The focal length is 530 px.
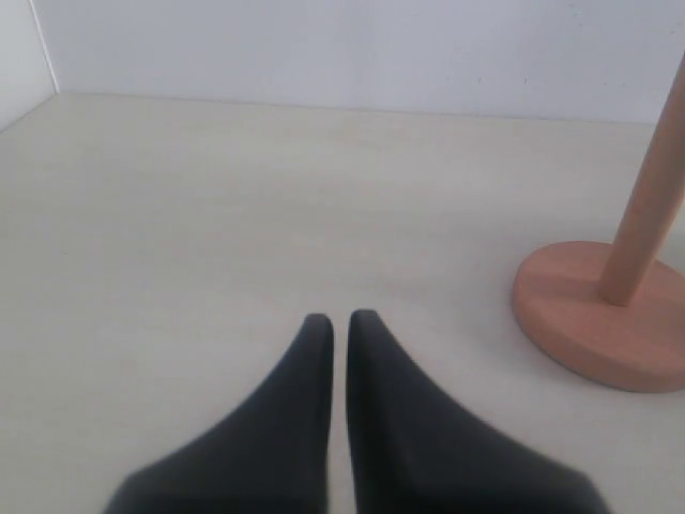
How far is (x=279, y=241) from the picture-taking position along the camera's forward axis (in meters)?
0.454

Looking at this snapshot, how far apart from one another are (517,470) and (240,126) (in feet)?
2.076

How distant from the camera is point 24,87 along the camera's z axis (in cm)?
68.5

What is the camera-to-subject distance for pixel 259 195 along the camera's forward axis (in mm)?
518

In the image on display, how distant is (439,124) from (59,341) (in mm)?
482

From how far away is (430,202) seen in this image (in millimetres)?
507

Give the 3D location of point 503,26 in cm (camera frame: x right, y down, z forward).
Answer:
(18.7, -23.8, 61.1)

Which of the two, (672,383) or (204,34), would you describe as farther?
(204,34)

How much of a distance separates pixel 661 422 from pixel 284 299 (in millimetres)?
251

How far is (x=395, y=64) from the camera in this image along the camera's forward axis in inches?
25.70

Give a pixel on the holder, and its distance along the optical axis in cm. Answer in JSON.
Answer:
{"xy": [595, 321], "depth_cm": 34.5}

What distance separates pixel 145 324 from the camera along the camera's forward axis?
0.372m

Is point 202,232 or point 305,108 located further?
point 305,108

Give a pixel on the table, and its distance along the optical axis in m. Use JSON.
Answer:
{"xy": [193, 203], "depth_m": 0.505}

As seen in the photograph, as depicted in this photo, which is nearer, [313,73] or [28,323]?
[28,323]

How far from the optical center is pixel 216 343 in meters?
0.357

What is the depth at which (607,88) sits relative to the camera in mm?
636

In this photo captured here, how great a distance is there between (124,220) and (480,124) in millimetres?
429

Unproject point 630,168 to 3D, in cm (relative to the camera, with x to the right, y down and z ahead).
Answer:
(30.7, -6.8, 56.2)
